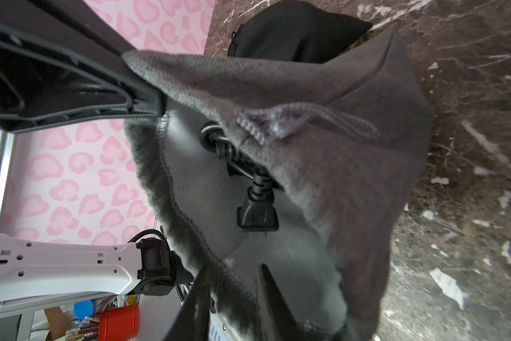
Left or right: where is the grey pouch relative to the jaws? Reply in plain English.
Answer: To grasp the grey pouch, the jaws have to slide right.
Left or right: where is the thin grey drawstring relative to the jaws? Reply in plain English.
Answer: To grasp the thin grey drawstring, the jaws have to slide right.
What's the vertical misalignment between the gripper heading and the thin grey drawstring, seen in the wrist cam in m? Reply in plain English.
Answer: The up/down offset of the thin grey drawstring from the tool axis, in the gripper frame, is 0.066 meters up.
How far is the grey pouch in front of your fingers, counting only the gripper's forward direction in m? Reply in plain English.
Answer: Along where the gripper points, the separation between its tips and the grey pouch is 0.007 meters.
please estimate depth for the thin grey drawstring
Answer in m. Reply in plain English.
Answer: The camera sees the thin grey drawstring at a depth of 0.068 meters.
